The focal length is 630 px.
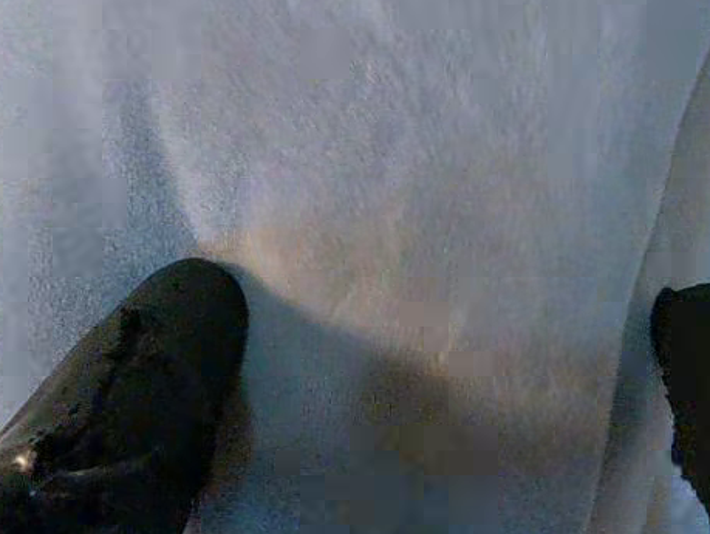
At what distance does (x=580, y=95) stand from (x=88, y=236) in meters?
0.078

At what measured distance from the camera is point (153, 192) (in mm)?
99

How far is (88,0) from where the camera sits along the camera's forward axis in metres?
0.102

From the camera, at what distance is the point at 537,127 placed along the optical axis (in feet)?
0.290

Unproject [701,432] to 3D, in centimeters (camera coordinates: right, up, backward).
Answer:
(4.8, -2.3, -8.4)

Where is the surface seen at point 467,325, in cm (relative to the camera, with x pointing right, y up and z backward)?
(1.6, -0.9, -9.1)

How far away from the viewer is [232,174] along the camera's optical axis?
96 millimetres

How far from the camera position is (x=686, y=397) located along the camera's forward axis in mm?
85

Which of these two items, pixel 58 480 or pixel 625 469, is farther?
pixel 625 469

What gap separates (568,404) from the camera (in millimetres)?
91

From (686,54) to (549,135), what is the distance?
1.11 inches

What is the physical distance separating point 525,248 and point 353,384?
0.106ft

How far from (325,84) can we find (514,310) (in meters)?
0.043

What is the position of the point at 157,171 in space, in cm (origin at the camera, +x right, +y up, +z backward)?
(-3.0, 1.5, -9.9)

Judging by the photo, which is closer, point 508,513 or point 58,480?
point 58,480

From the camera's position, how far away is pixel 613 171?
0.297ft

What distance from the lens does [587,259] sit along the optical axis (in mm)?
90

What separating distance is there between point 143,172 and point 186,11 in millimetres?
26

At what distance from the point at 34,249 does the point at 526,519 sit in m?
0.086

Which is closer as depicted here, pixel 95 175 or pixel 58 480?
pixel 58 480

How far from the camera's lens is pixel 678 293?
88 millimetres
